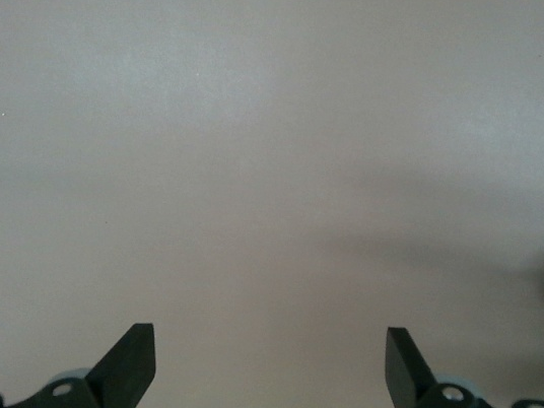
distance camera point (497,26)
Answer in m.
0.512
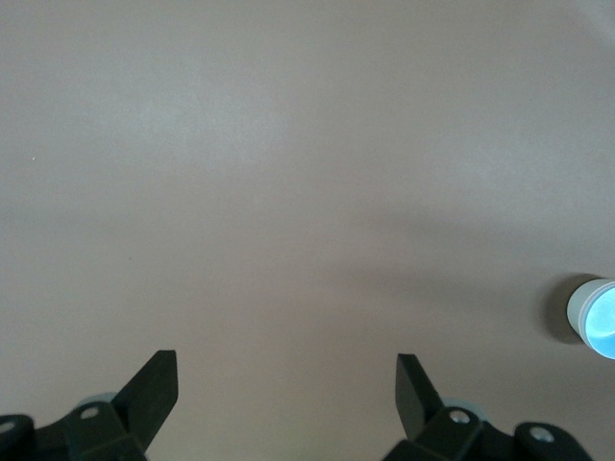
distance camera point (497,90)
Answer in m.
0.548
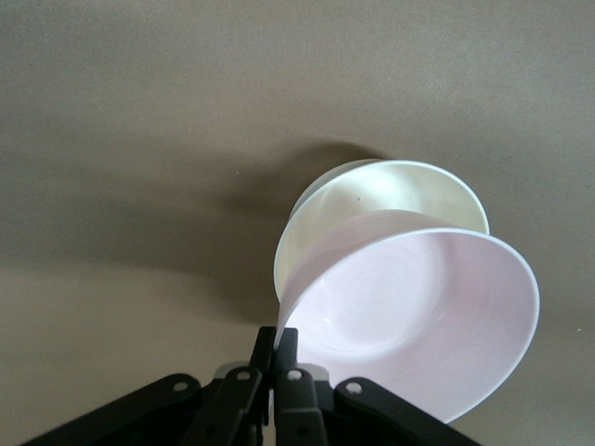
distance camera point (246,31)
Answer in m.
0.178
